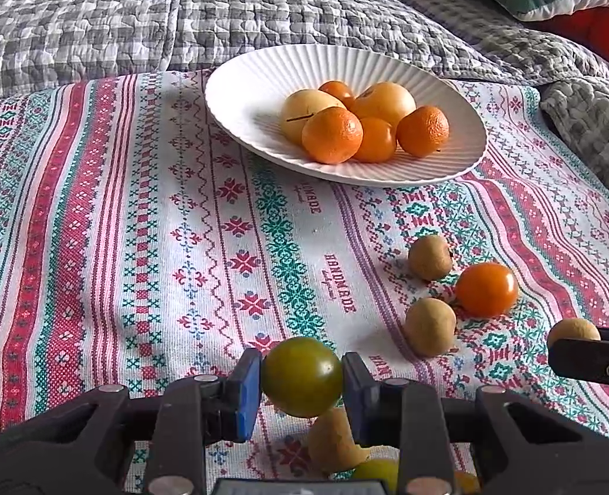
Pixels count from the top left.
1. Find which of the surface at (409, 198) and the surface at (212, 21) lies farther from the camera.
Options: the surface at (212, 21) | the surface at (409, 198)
the surface at (212, 21)
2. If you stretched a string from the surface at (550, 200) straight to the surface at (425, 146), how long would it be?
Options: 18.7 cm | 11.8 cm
11.8 cm
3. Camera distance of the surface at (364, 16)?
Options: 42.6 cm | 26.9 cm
42.6 cm
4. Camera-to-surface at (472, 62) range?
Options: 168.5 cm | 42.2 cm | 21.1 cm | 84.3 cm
42.2 cm
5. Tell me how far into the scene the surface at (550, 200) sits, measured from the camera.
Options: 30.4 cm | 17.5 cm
30.4 cm
